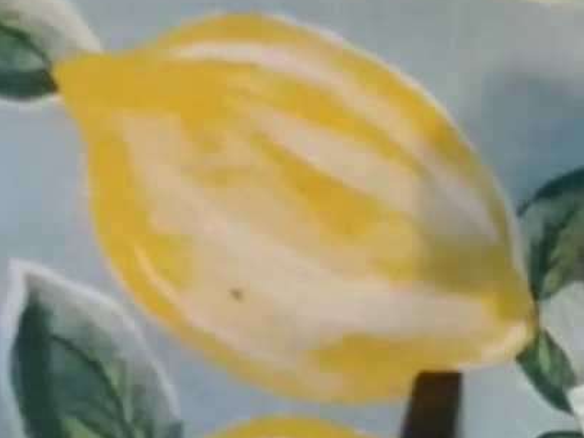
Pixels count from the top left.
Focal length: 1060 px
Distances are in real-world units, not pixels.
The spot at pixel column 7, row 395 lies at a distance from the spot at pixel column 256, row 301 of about 2 inches.
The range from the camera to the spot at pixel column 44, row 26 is 8 inches.
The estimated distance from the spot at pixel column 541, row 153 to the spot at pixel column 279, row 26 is 2 inches.
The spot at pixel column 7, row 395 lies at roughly 9 inches from the camera.
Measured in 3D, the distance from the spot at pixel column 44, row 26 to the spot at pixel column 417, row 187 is 3 inches.
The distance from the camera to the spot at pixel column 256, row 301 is 8 inches.
